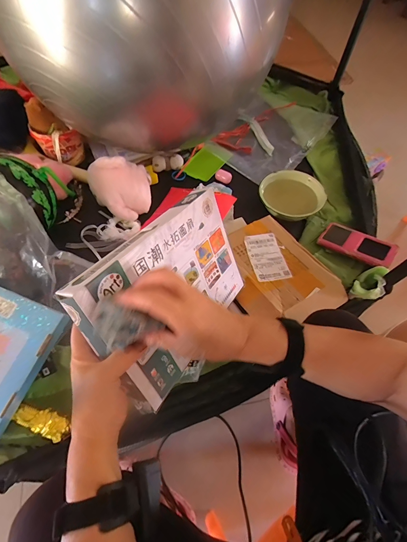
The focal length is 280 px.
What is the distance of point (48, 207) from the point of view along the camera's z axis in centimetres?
64.9

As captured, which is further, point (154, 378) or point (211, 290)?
point (211, 290)

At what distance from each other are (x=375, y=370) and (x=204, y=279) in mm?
259

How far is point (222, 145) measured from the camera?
0.906 m

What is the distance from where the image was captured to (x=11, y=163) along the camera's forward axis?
600 mm

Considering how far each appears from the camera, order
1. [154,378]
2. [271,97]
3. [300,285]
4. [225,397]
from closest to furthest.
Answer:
[154,378] → [225,397] → [300,285] → [271,97]

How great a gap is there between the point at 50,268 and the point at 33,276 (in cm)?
3.3

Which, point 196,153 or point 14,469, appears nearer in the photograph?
point 14,469

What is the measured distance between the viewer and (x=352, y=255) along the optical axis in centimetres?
66.5

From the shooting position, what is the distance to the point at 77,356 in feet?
1.068

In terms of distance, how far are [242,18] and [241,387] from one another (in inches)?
26.71

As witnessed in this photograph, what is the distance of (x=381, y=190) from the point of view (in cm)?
129.8

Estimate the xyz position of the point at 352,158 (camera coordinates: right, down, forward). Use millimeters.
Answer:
(429, -325, 818)

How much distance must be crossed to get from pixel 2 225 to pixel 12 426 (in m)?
0.352

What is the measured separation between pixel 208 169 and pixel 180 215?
51.0 centimetres

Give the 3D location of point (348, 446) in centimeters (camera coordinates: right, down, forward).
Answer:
(18.0, 21.7, 35.0)

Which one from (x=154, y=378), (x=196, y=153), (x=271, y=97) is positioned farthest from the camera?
(x=271, y=97)

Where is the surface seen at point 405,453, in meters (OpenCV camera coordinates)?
(0.273, 0.247, 0.384)

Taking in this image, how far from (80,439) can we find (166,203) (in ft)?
1.935

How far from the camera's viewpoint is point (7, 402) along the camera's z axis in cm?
44.7

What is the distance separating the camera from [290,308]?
0.551m

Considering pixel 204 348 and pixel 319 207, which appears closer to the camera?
pixel 204 348

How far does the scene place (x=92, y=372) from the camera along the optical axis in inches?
12.07
